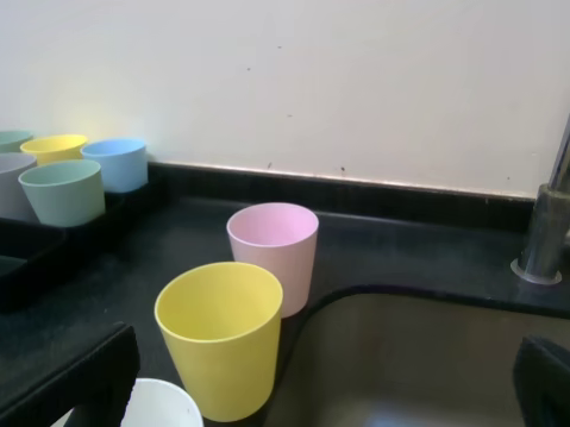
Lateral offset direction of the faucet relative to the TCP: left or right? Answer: right
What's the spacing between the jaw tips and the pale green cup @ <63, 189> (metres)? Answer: 0.395 meters
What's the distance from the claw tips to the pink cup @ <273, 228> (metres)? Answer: 0.258 meters
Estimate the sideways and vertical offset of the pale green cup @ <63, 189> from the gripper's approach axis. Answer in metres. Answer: 0.271 meters to the left, 0.085 meters down
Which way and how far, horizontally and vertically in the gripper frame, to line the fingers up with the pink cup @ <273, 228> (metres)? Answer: 0.056 meters to the left, 0.102 meters down
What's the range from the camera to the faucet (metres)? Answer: 0.356 meters
